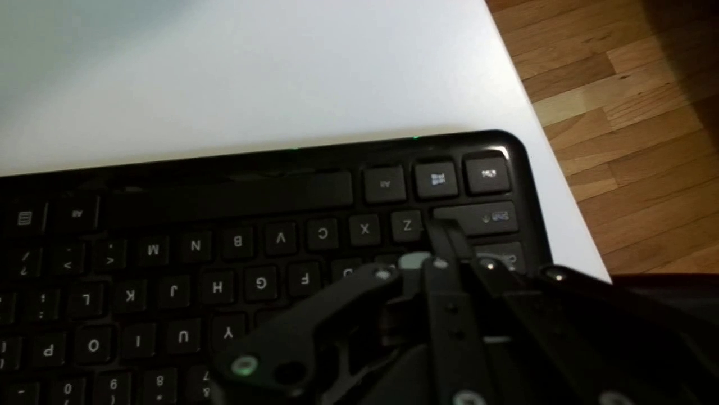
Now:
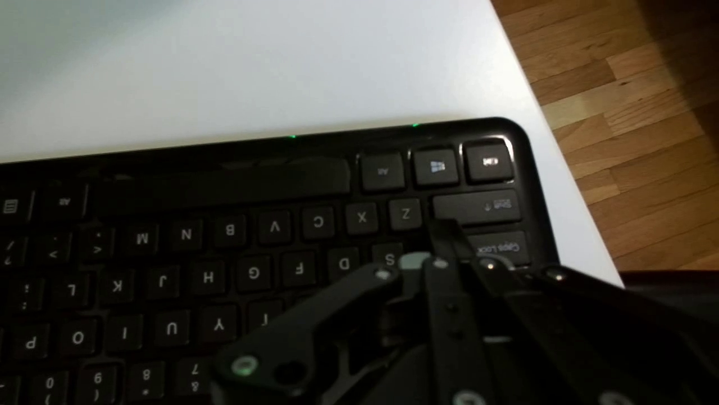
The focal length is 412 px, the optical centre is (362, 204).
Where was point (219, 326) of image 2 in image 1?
[228, 334]
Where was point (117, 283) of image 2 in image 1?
[129, 293]
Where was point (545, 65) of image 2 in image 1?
[545, 59]
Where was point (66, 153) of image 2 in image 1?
[76, 164]
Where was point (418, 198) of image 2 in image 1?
[419, 210]
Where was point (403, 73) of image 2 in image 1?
[404, 84]
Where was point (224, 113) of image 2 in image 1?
[229, 124]
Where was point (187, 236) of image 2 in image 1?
[197, 247]
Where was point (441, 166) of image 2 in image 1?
[441, 179]
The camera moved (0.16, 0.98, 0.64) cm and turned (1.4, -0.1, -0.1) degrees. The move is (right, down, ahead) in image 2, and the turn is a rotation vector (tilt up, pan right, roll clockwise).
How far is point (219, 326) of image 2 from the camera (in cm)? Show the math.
In image 1: (228, 334)
Lens distortion: small
With the camera's turn undone = (228, 334) rotated by (-1.4, 0.1, 0.1) degrees = (227, 345)
Disparity in y = 345 - 326 = 19 px
Pixels from centre = 345 - 204 = 141 px
Depth = (focal length * move down - pixels from centre * move ahead) / disparity = (412 * 0.98 - 141 * 0.64) / 19 = (403.76 - 90.24) / 19 = 313.52 / 19 = 16.5 cm
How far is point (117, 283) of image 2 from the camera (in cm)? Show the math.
In image 1: (129, 293)
Lens distortion: small
With the camera's turn undone = (129, 293) rotated by (-1.4, 0.1, 0.1) degrees = (128, 303)
Disparity in y = 303 - 283 = 20 px
Pixels from centre = 303 - 204 = 99 px
Depth = (focal length * move down - pixels from centre * move ahead) / disparity = (412 * 0.98 - 99 * 0.64) / 20 = (403.76 - 63.36) / 20 = 340.4 / 20 = 17.0 cm
